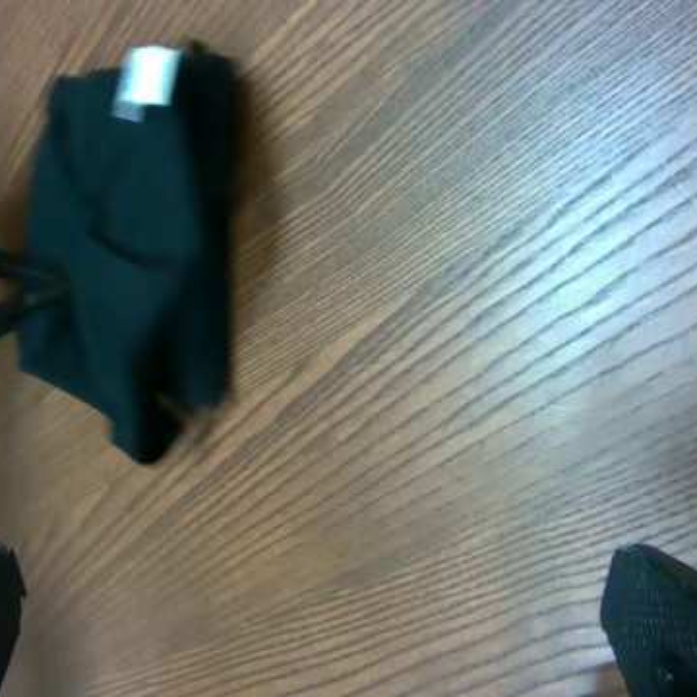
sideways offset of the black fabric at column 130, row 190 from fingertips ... 10.3 cm left
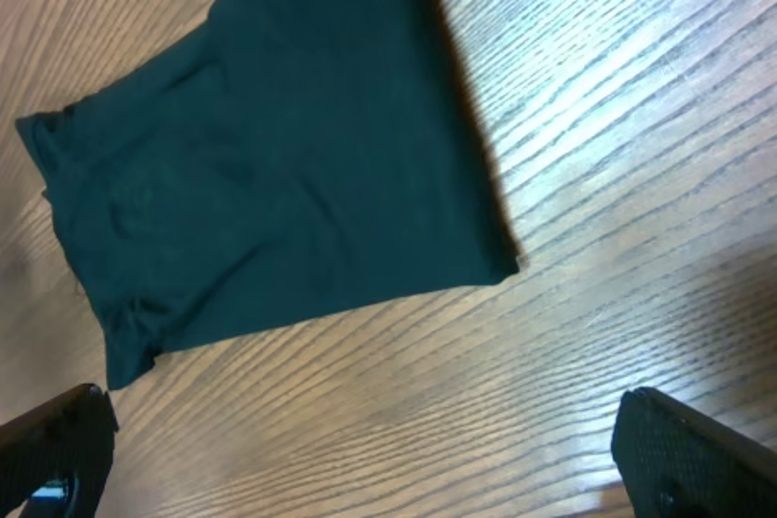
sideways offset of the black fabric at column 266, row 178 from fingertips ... 5.9 cm left
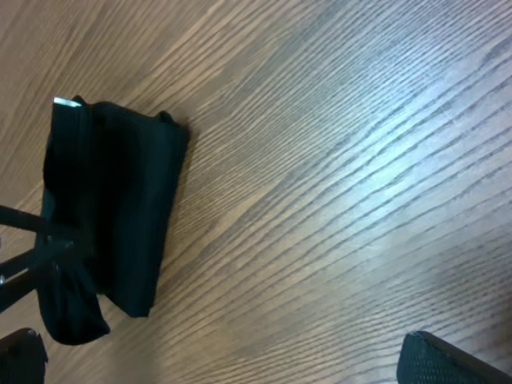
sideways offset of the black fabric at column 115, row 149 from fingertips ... 10.7 cm left
